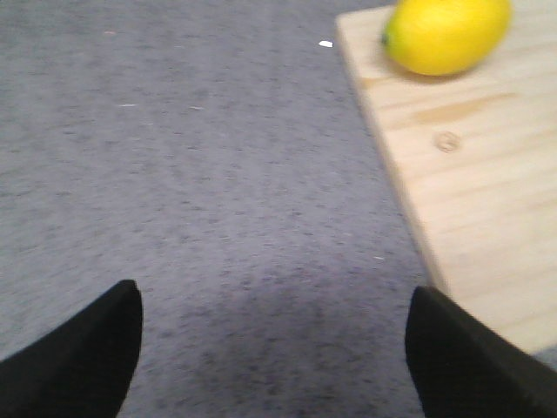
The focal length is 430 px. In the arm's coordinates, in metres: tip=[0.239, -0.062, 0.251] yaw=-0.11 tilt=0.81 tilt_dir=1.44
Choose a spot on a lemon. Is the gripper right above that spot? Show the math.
Lemon: pixel (433, 37)
Where the gripper would land: (263, 357)
Offset right in the picture ~ 0.099 m
Offset up in the picture ~ 0.184 m
Picture right, in the arm's axes = (cos(yaw), sin(yaw)) = (cos(-0.11), sin(-0.11)) = (0.994, -0.110)
Picture up, in the arm's axes = (-sin(yaw), cos(yaw)) = (0.110, 0.994)
Move = offset right * picture right + offset up * picture up = 0.099 * (0.994, -0.110) + 0.184 * (0.110, 0.994) = (0.119, 0.172) m
New position = tip + move = (0.239, -0.062) + (0.119, 0.172) = (0.358, 0.110) m
Distance to move = sqrt(0.119**2 + 0.172**2) = 0.209 m
Lined up (within 0.02 m)? 0.209 >= 0.02, so no
